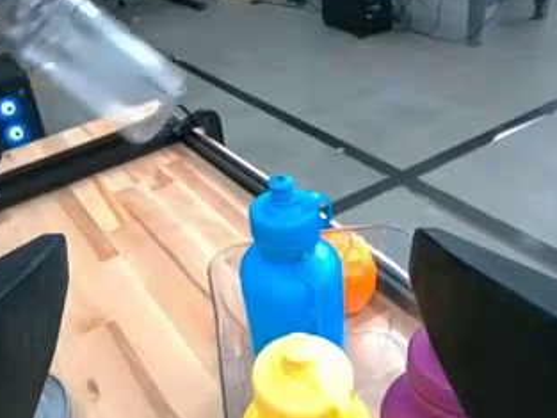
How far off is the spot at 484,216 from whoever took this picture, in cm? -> Its depth is about 216.7 cm.
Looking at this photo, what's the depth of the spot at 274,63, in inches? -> It's 139.5 in away.
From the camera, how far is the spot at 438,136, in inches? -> Somewhere near 104.7 in.
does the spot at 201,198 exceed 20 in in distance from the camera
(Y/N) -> Y
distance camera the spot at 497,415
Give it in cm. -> 9.0 cm, roughly.
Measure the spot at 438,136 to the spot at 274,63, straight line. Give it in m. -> ~1.275 m
